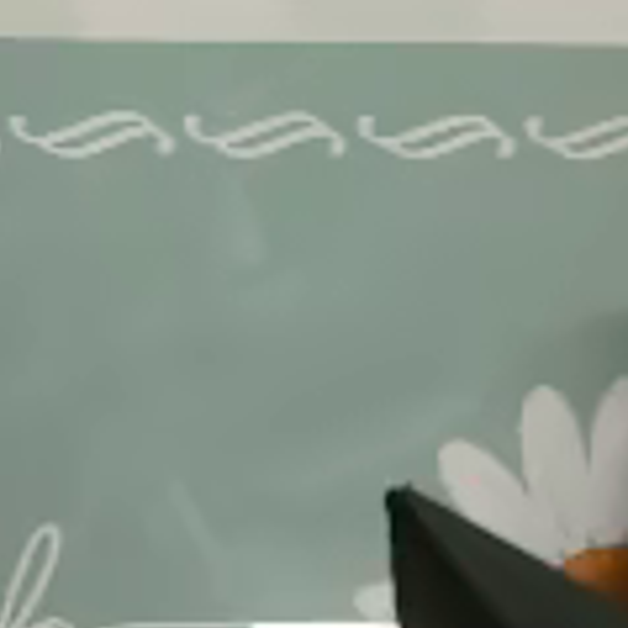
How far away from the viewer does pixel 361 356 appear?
0.933ft

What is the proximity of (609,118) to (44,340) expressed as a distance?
0.135 metres

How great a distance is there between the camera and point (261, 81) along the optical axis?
26.0 cm

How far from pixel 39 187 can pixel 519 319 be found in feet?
0.375

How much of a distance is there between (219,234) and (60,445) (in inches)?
2.44

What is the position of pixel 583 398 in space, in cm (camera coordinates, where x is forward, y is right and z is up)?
(29.7, 6.3, -2.0)

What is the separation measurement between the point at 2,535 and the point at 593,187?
0.158 m

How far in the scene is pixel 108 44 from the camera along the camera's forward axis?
251 millimetres

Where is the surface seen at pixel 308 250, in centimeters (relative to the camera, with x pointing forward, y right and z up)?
(27.4, -0.1, 1.4)

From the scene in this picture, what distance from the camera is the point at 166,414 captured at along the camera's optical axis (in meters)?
0.280

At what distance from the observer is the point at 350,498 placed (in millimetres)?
294

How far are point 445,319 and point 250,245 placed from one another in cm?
4.9

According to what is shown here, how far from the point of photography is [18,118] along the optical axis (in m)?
0.253

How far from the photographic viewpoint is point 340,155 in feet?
0.881

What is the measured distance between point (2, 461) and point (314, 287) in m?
0.083

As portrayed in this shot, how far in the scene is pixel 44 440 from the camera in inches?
10.88

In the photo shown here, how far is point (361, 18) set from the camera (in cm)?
25.9

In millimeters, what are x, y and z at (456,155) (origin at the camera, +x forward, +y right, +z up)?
(274, 31, 35)
